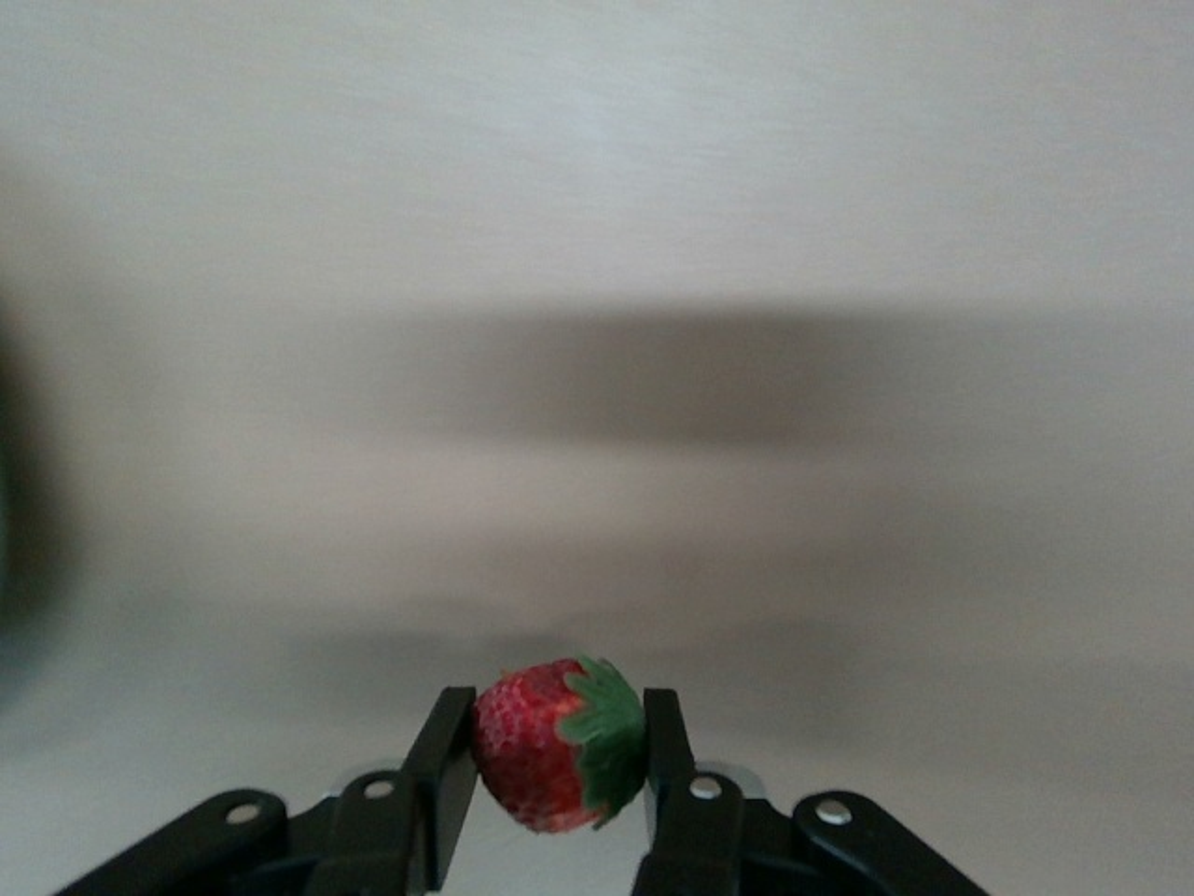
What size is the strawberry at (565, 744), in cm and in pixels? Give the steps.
Actual size ≈ 3.3 cm
Endpoints: (476, 758), (644, 733)
Apparent size = √((644 − 476)² + (758 − 733)²) = 170 px
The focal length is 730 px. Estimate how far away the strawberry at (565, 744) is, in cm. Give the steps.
Depth = focal length × actual size ÷ apparent size = 730 × 3.3 ÷ 170 = 14.2 cm
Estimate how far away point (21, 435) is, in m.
0.175
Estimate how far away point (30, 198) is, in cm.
15.9
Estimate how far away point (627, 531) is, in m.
0.167
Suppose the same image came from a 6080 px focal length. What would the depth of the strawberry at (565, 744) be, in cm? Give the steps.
Depth = focal length × actual size ÷ apparent size = 6080 × 3.3 ÷ 170 = 118.0 cm
